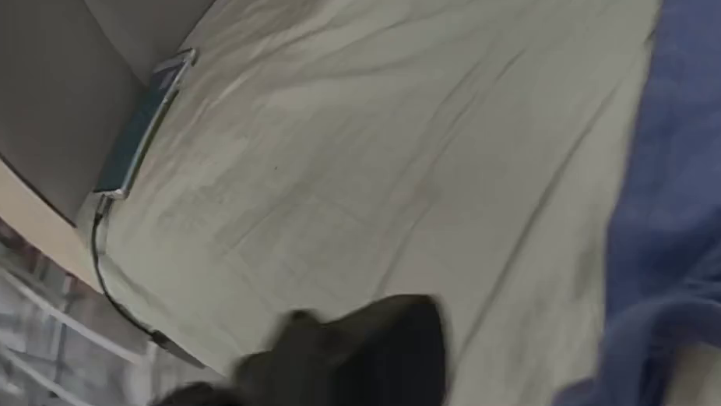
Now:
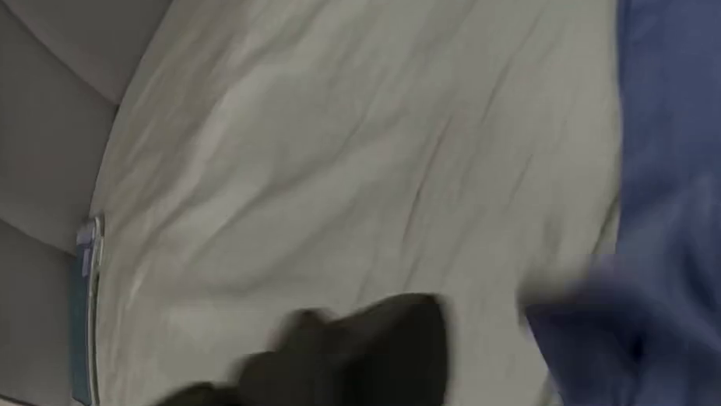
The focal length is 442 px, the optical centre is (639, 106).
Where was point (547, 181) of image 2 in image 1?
[616, 18]
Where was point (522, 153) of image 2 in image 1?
[602, 5]
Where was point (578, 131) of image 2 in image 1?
out of view
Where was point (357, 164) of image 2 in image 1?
[486, 5]
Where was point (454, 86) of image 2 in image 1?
out of view
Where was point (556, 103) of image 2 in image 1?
out of view
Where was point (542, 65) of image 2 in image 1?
out of view
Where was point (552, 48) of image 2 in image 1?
out of view
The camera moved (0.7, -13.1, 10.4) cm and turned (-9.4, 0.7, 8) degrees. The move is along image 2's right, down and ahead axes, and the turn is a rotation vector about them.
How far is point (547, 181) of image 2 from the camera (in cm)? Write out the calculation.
In image 1: (616, 18)
Lens distortion: small
Without the rotation = (616, 18) rotated by (9.4, -0.7, -8) degrees = (592, -56)
Shift in y = -56 - 181 = -237 px
Pixels from centre = -56 - 106 = -162 px
Depth = (focal length * move down - pixels from centre * move ahead) / shift = (442 * (-13.1) - (-162) * 10.4) / (-237) = (-5790.2 - (-1684.8)) / (-237) = -4105.4 / (-237) = 17.3 cm
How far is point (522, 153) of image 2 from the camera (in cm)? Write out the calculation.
In image 1: (602, 5)
Lens distortion: small
Without the rotation = (602, 5) rotated by (9.4, -0.7, -8) degrees = (575, -68)
Shift in y = -68 - 153 = -221 px
Pixels from centre = -68 - 106 = -174 px
Depth = (focal length * move down - pixels from centre * move ahead) / shift = (442 * (-13.1) - (-174) * 10.4) / (-221) = (-5790.2 - (-1809.6)) / (-221) = -3980.6 / (-221) = 18.0 cm
